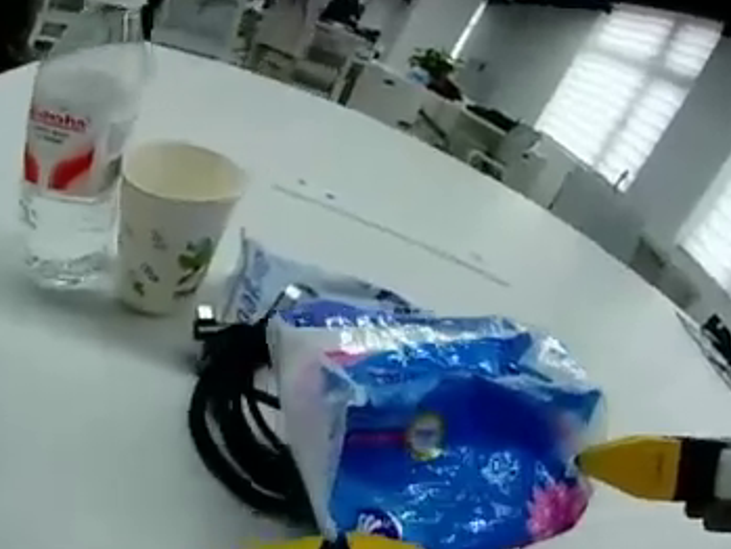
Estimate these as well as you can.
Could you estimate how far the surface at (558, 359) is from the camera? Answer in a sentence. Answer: Its depth is about 8 in.
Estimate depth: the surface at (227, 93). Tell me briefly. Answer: Somewhere near 27 in.
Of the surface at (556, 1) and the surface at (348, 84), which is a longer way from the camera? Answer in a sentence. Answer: That's the surface at (556, 1).
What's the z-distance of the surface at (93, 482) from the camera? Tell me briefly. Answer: About 6 in from the camera.
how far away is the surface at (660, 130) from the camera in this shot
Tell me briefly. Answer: Roughly 107 in from the viewpoint.
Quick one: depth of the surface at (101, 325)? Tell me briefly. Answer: Depth: 8 in.
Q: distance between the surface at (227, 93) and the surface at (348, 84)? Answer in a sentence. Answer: That's roughly 98 in.
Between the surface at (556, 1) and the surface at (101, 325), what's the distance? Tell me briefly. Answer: Just about 238 in.
